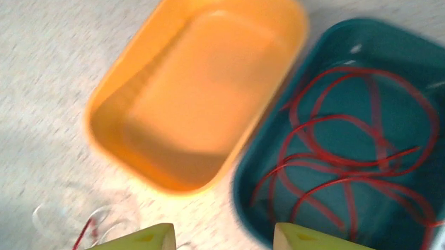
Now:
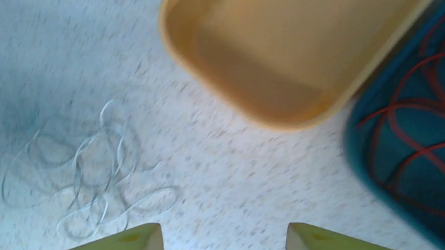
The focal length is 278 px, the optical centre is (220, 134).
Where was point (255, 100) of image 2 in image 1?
[176, 171]
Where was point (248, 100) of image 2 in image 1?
[170, 172]
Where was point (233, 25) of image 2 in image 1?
[154, 113]
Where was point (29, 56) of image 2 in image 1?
out of view
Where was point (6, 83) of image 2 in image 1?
out of view
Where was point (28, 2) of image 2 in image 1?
out of view
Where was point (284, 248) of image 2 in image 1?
out of view
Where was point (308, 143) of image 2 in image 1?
[221, 202]
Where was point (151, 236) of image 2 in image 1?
on the gripper
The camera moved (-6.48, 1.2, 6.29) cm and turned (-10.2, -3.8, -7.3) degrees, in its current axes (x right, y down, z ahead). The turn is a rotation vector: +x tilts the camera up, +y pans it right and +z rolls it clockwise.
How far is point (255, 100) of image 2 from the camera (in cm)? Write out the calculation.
Same point in image 1: (176, 171)
Lens distortion: small
Corrected for the turn = (176, 171) rotated by (10.2, 3.8, 7.3) degrees = (194, 117)
Disparity in x = 194 - 255 = -61 px
Pixels from centre = 194 - 220 = -26 px
Depth = (focal length * move right - pixels from centre * move ahead) / disparity = (278 * (-6.48) - (-26) * 6.29) / (-61) = (-1801.44 - (-163.54)) / (-61) = -1637.9 / (-61) = 26.9 cm
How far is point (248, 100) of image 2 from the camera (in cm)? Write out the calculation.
Same point in image 1: (170, 172)
Lens distortion: small
Corrected for the turn = (170, 172) rotated by (10.2, 3.8, 7.3) degrees = (188, 117)
Disparity in x = 188 - 248 = -60 px
Pixels from centre = 188 - 220 = -32 px
Depth = (focal length * move right - pixels from centre * move ahead) / disparity = (278 * (-6.48) - (-32) * 6.29) / (-60) = (-1801.44 - (-201.28)) / (-60) = -1600.16 / (-60) = 26.7 cm
